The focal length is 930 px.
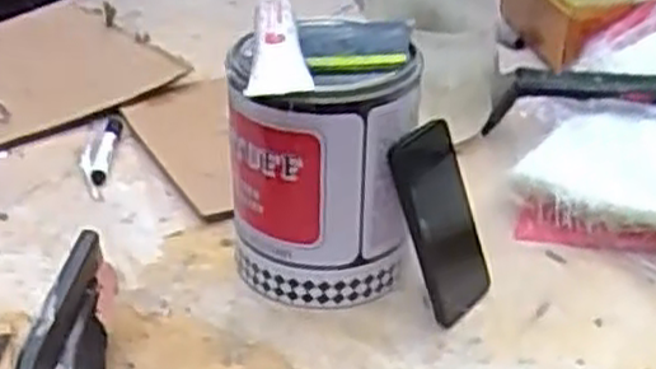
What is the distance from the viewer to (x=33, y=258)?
2.909ft

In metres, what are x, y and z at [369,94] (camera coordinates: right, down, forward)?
(0.032, -0.071, 0.740)

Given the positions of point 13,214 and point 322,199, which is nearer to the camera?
point 322,199

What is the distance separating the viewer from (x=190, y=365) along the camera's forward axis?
2.473 ft

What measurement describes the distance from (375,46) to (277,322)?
25.0 centimetres

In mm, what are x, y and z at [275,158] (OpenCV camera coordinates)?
(-44, -21, 762)

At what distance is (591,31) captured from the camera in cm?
118.7

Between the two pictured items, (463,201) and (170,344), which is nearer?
(170,344)

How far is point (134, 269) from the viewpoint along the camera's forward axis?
890mm

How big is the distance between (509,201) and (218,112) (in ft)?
1.211

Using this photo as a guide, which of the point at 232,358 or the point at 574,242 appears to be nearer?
the point at 232,358

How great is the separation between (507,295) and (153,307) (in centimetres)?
31.7

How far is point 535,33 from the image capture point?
1.358 metres

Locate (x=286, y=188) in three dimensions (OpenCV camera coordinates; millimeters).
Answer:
(-35, 4, 779)

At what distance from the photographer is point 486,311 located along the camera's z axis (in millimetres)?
818

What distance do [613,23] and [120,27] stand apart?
66.0cm

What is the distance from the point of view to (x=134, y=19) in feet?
4.531

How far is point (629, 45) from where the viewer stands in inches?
44.19

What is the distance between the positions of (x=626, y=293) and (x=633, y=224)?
6.8cm

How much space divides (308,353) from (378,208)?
0.133 m

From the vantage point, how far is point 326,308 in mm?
823
